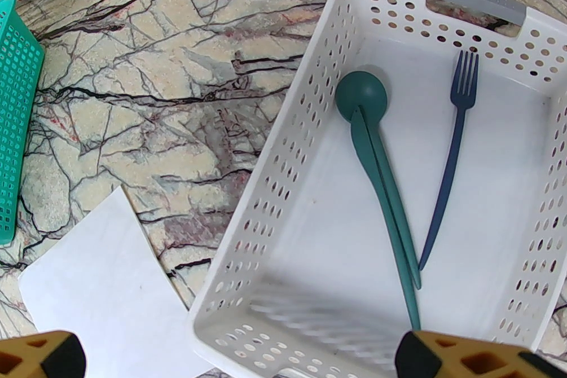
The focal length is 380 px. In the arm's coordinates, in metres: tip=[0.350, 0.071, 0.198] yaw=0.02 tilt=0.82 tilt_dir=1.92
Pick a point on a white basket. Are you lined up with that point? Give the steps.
White basket: at (303, 292)
Going straight down, the gripper lands at: (335, 278)
Error right in the picture ≈ -0.025 m
Error up in the picture ≈ -0.010 m
Picture right, in the arm's axes = (cos(yaw), sin(yaw)) = (cos(0.02), sin(0.02)) = (1.000, 0.020)
Picture up, in the arm's axes = (-sin(yaw), cos(yaw)) = (-0.020, 1.000)
Move = error right × picture right + error up × picture up = -0.025 × (1.000, 0.020) + (-0.010) × (-0.020, 1.000) = (-0.025, -0.011) m
Target = tip + move = (0.350, 0.071) + (-0.025, -0.011) = (0.325, 0.060) m
Length of the move = √((-0.025)² + (-0.011)²) = 0.027 m
Lined up (within 0.02 m)? 0.027 ≥ 0.02, so no
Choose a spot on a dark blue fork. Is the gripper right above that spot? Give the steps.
Dark blue fork: at (463, 93)
Going straight down, the gripper lands at: (335, 278)
Error right in the picture ≈ 0.118 m
Error up in the picture ≈ 0.137 m
Picture right, in the arm's axes = (cos(yaw), sin(yaw)) = (cos(0.02), sin(0.02)) = (1.000, 0.020)
Picture up, in the arm's axes = (-sin(yaw), cos(yaw)) = (-0.020, 1.000)
Move = error right × picture right + error up × picture up = 0.118 × (1.000, 0.020) + 0.137 × (-0.020, 1.000) = (0.115, 0.139) m
Target = tip + move = (0.350, 0.071) + (0.115, 0.139) = (0.465, 0.210) m
Length of the move = √(0.115² + 0.139²) = 0.180 m
Lined up (within 0.02 m)? 0.180 ≥ 0.02, so no
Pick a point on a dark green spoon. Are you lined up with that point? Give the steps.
Dark green spoon: at (358, 89)
Going straight down, the gripper lands at: (335, 278)
Error right in the picture ≈ 0.028 m
Error up in the picture ≈ 0.143 m
Picture right, in the arm's axes = (cos(yaw), sin(yaw)) = (cos(0.02), sin(0.02)) = (1.000, 0.020)
Picture up, in the arm's axes = (-sin(yaw), cos(yaw)) = (-0.020, 1.000)
Move = error right × picture right + error up × picture up = 0.028 × (1.000, 0.020) + 0.143 × (-0.020, 1.000) = (0.025, 0.144) m
Target = tip + move = (0.350, 0.071) + (0.025, 0.144) = (0.375, 0.215) m
Length of the move = √(0.025² + 0.144²) = 0.146 m
Lined up (within 0.02 m)? 0.146 ≥ 0.02, so no
